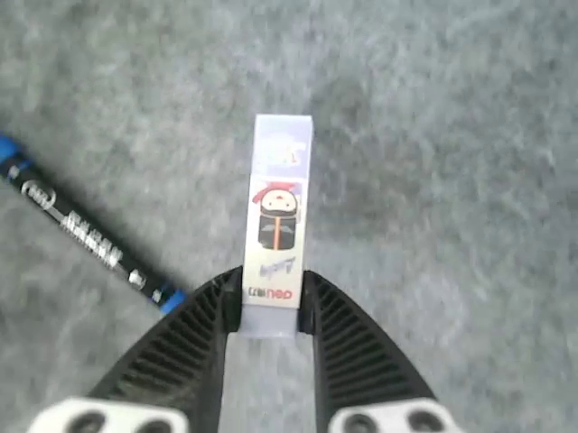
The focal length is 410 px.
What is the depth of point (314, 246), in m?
0.16
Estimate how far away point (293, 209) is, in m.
0.12
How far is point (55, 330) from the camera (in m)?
0.17
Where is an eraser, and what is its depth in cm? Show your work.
Pixel: (284, 137)
Edge pixels: (268, 336), (284, 115)
Size in pixels = sqrt((284 - 268)**2 + (336 - 115)**2) = 222 px
Actual size ~ 6.5 cm
Distance from the camera = focal length * actual size / size in pixels = 410 * 6.5 / 222 = 12.0 cm
